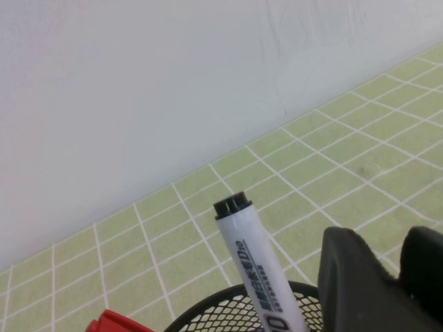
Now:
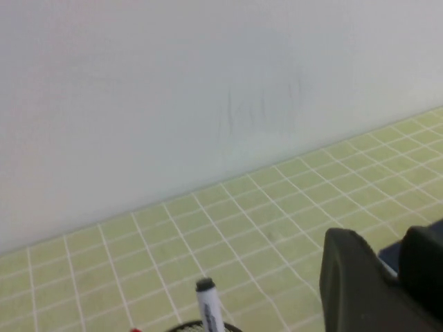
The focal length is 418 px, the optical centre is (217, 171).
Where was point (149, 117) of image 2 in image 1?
[164, 48]
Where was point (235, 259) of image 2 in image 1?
[315, 210]
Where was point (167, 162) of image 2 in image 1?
[204, 110]
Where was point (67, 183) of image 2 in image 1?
[81, 156]
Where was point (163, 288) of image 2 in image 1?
[215, 266]
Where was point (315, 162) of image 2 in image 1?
[409, 73]
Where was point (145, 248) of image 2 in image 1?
[189, 220]
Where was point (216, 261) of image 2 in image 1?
[287, 219]
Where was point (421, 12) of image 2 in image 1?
out of view
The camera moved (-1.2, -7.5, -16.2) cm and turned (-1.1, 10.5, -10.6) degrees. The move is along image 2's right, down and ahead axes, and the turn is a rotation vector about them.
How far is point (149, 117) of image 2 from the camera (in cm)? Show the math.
Match in image 1: (164, 48)
Lens distortion: small
Without the rotation = (164, 48) rotated by (1.1, -10.5, 10.6) degrees = (109, 19)
Parallax in y = 19 - 117 = -98 px
Pixels from centre = 19 - 171 = -152 px
Depth = (focal length * move down - pixels from centre * move ahead) / parallax = (418 * (-7.5) - (-152) * (-16.2)) / (-98) = (-3135 - 2462.4) / (-98) = -5597.4 / (-98) = 57.1 cm
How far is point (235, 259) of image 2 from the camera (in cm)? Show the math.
Match in image 1: (315, 210)
Lens distortion: small
Without the rotation = (315, 210) rotated by (1.1, -10.5, 10.6) degrees = (229, 211)
Parallax in y = 211 - 259 = -48 px
Pixels from centre = 211 - 171 = 40 px
Depth = (focal length * move down - pixels from centre * move ahead) / parallax = (418 * (-7.5) - 40 * (-16.2)) / (-48) = (-3135 - (-648)) / (-48) = -2487 / (-48) = 51.8 cm
